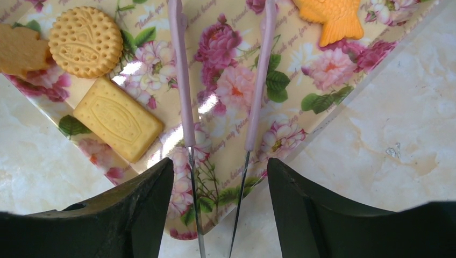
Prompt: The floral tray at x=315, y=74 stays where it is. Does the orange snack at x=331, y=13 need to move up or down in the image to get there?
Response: down

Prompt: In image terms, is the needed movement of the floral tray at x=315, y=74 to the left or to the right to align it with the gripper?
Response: left

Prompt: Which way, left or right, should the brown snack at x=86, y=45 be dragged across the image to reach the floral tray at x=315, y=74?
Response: right

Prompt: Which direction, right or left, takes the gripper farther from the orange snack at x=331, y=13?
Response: left

